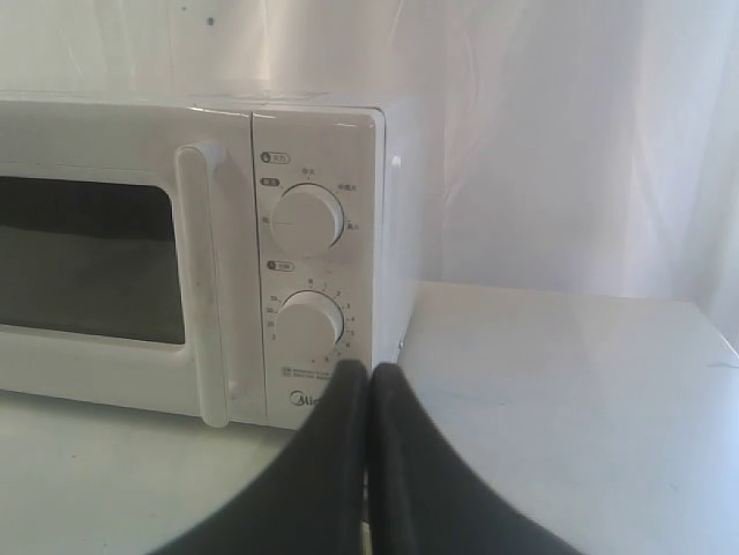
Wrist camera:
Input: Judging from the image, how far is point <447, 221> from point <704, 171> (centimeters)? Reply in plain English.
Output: A straight line from point <447, 221> to point <704, 171> would be 33 centimeters long.
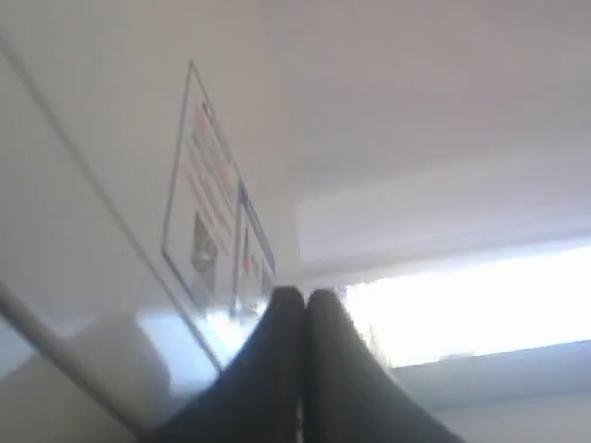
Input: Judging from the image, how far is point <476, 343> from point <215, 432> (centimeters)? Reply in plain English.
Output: A straight line from point <476, 343> to point <215, 432> would be 108 centimeters long.
